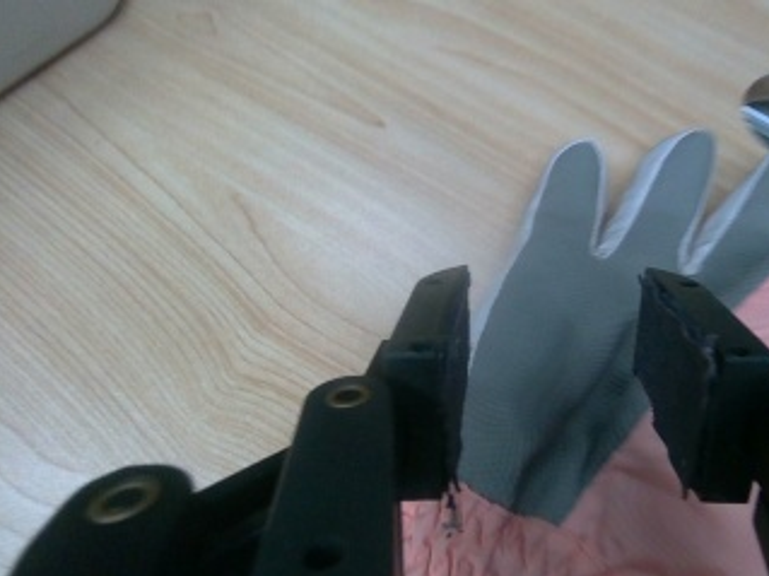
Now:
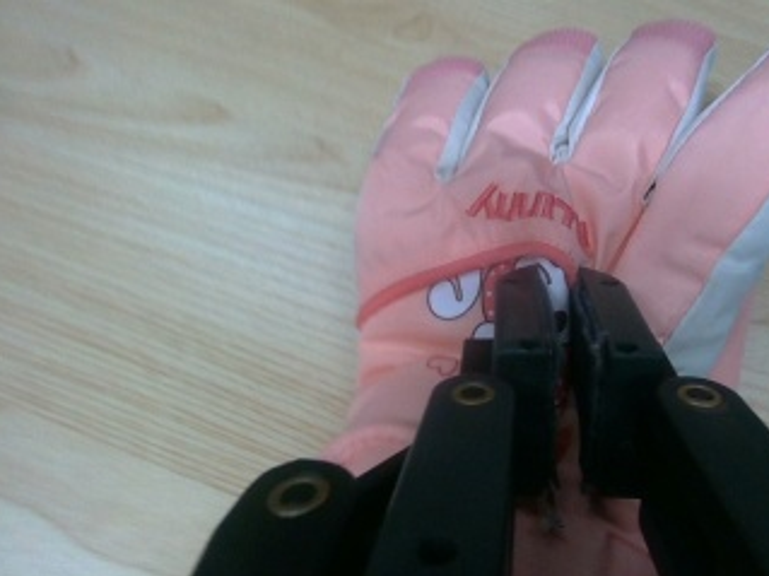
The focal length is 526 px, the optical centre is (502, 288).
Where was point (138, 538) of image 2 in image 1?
out of view
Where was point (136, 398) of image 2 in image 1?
out of view
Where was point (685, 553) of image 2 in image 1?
on the gripper
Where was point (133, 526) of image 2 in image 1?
out of view
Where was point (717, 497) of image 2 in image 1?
on the gripper
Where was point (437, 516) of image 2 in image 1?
on the gripper
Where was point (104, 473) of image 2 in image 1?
out of view
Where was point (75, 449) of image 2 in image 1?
out of view
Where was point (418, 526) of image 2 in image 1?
on the gripper
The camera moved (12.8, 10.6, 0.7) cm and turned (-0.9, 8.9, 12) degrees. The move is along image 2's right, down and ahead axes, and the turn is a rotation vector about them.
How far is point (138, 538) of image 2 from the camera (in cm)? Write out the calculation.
Match in image 1: out of view, so can't triangulate
Estimated depth: about 11.4 cm
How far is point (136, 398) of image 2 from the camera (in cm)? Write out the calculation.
Match in image 1: out of view, so can't triangulate
Estimated depth: about 12.5 cm
